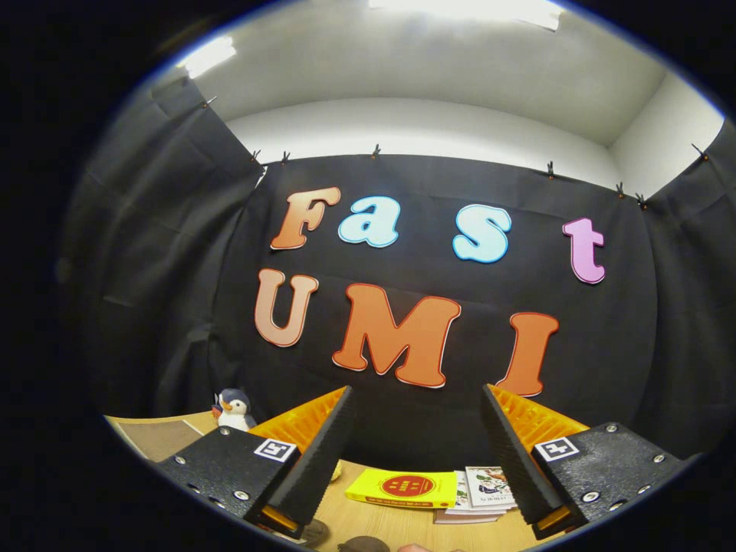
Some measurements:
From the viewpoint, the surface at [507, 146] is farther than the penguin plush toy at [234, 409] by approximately 808 millimeters.
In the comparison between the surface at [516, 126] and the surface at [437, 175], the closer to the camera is the surface at [437, 175].
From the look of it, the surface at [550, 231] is 754 millimeters from the camera.
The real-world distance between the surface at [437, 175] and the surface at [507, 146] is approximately 954 millimeters.
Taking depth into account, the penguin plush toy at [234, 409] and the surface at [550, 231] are 1300 millimeters apart.
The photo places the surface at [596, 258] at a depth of 658 millimeters.
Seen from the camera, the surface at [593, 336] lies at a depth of 577 millimeters.
